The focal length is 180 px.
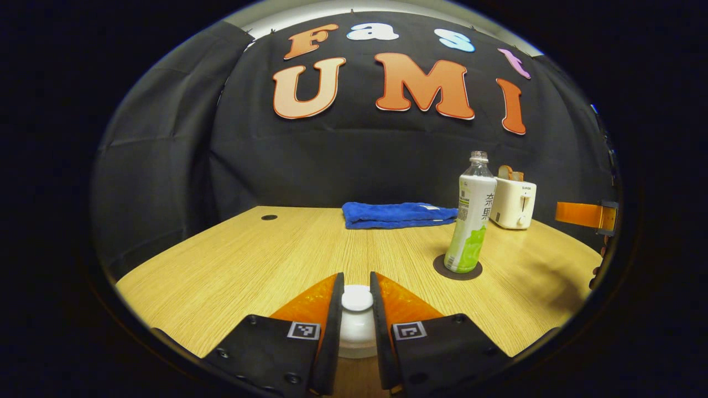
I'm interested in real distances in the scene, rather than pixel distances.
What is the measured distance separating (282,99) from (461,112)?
0.709 m

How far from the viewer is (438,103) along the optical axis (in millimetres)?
491

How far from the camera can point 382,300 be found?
9.8 centimetres

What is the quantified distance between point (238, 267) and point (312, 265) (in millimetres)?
151

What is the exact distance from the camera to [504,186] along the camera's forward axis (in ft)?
1.281

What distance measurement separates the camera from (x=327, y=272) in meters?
0.291

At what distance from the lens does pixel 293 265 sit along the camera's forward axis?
30.8cm

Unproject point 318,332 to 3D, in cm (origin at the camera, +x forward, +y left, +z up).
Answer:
(5.9, 1.6, -6.8)

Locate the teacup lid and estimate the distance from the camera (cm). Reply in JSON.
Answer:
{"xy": [356, 301], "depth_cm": 10.2}

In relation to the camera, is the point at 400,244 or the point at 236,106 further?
the point at 236,106

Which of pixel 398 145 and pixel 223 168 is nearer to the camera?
pixel 398 145

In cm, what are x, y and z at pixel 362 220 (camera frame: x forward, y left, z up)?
(51.7, -2.4, -6.3)

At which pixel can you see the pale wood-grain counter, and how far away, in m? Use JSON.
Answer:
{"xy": [232, 260], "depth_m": 0.283}

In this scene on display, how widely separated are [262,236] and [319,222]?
19.5 centimetres

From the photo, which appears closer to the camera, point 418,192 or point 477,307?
point 477,307

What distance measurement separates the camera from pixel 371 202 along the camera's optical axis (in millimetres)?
660

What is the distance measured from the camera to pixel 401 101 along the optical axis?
523mm

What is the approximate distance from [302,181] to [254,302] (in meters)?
0.555

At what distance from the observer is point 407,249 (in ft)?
1.232

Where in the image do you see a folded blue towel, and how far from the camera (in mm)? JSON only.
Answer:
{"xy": [396, 214], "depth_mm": 534}
